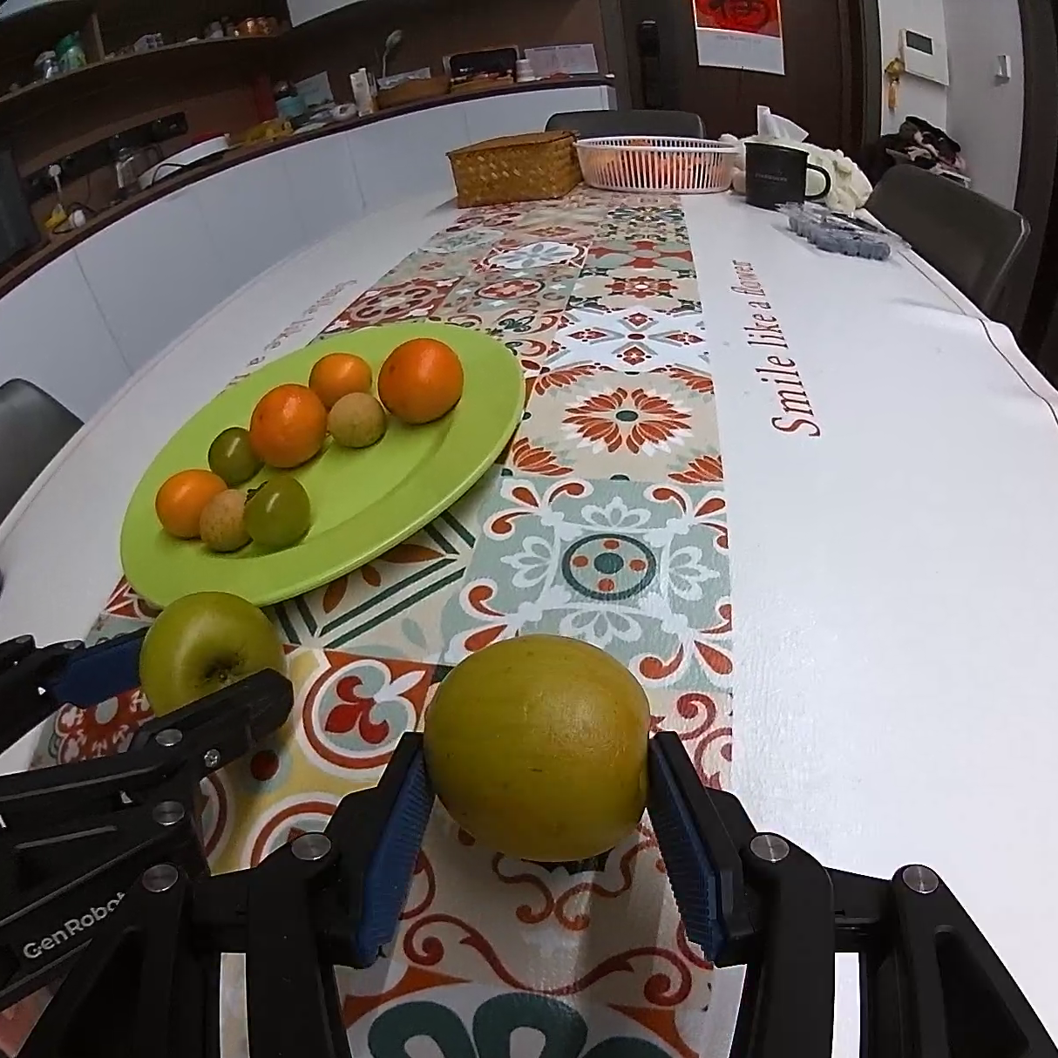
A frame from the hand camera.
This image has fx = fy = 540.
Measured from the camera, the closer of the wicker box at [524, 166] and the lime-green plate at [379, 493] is the lime-green plate.
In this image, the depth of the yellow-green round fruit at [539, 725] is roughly 0.094 m.
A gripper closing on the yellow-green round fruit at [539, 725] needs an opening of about 0.044 m.
